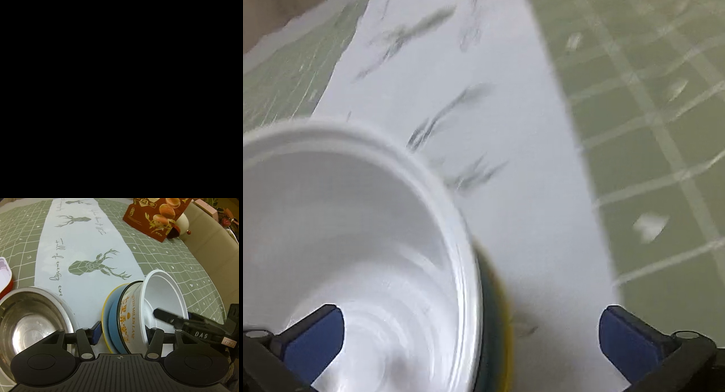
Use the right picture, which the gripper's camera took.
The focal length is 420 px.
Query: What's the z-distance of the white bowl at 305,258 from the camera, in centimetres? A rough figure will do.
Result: ~16 centimetres.
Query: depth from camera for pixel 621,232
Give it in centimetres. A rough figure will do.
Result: ~20 centimetres.
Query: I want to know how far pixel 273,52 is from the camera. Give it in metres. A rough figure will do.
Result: ~1.01 metres.
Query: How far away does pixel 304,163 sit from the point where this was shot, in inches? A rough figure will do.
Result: ~6 inches.
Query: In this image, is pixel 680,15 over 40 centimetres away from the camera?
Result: No.
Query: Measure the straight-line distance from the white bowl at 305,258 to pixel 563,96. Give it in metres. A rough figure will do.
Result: ~0.20 metres.
